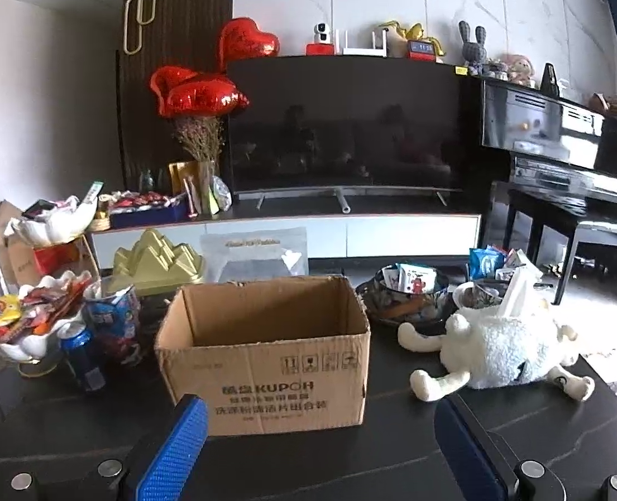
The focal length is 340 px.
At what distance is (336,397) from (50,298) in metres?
0.58

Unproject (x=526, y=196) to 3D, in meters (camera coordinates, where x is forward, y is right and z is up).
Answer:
(1.753, 1.289, 0.372)

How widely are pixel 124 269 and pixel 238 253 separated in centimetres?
23.0

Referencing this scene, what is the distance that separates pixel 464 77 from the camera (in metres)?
1.54

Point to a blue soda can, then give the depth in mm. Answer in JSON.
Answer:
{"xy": [82, 356], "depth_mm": 428}

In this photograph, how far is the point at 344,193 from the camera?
1.80 metres

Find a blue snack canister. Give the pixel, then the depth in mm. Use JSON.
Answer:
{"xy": [115, 322], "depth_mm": 488}

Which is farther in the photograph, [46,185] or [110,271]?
[46,185]

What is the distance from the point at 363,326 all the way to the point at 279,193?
1.50 metres

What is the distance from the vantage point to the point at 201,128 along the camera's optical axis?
5.187 feet

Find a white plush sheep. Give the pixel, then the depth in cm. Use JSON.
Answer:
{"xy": [501, 350], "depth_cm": 41.6}

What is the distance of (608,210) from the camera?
1473 millimetres

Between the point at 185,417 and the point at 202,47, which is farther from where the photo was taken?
the point at 202,47

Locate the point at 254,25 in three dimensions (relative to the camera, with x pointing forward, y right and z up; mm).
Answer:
(1487, -284, 1176)

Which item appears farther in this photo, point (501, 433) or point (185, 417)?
point (501, 433)

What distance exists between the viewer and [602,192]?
1.36 metres

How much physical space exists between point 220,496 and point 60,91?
3.41 m

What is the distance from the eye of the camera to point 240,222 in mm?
1522

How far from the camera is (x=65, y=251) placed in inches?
90.19

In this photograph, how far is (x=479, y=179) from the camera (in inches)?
62.39
